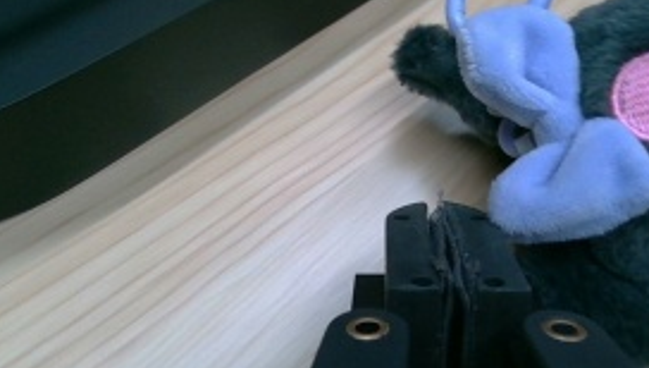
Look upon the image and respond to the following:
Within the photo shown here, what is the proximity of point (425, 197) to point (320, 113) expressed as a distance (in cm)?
4.1

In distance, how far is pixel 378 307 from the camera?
8.7cm

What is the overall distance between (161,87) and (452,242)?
0.09m

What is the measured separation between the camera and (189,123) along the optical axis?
15.5cm

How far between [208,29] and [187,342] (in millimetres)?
80

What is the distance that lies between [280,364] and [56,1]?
0.493ft

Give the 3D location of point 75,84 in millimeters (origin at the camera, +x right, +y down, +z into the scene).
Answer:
(-57, -23, 129)

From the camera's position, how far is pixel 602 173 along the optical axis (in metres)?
0.09

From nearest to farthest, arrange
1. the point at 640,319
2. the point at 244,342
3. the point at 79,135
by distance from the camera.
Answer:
the point at 640,319, the point at 244,342, the point at 79,135

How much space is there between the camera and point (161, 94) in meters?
0.15

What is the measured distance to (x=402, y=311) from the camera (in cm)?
7.5

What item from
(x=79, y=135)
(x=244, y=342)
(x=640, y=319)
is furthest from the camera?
(x=79, y=135)

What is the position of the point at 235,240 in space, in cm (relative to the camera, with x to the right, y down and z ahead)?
(-2.2, 1.4, 13.2)

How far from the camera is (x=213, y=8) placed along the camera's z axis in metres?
0.14

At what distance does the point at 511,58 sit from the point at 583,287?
0.04 m

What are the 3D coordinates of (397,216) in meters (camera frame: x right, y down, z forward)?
(0.014, 0.006, 0.097)

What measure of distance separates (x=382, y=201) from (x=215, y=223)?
0.141 ft

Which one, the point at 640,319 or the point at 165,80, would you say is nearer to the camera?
the point at 640,319

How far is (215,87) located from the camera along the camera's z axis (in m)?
0.16

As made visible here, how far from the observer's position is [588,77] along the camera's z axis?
0.326 ft

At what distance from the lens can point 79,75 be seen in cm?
12.8

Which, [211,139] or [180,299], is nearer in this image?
[180,299]
